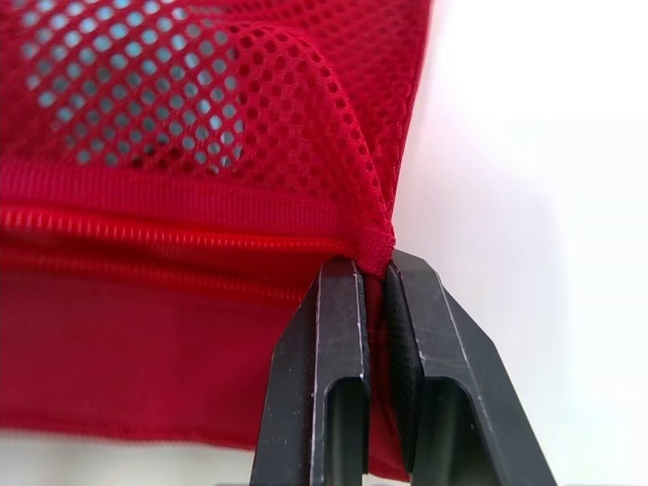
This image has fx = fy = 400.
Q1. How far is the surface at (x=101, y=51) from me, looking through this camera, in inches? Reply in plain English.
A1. The surface at (x=101, y=51) has a depth from the camera of 3.7 inches.

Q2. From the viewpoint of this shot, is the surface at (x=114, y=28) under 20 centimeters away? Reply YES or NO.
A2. YES.

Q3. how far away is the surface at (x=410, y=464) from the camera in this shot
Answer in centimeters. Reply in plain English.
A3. The camera is separated from the surface at (x=410, y=464) by 6.8 centimeters.

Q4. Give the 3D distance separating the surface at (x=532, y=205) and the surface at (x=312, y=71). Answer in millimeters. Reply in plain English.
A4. The straight-line distance between the surface at (x=532, y=205) and the surface at (x=312, y=71) is 83 millimeters.

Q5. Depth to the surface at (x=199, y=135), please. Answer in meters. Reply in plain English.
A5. The z-distance from the camera to the surface at (x=199, y=135) is 0.099 meters.

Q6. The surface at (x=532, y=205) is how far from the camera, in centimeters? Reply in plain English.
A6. The surface at (x=532, y=205) lies at roughly 12.9 centimeters from the camera.

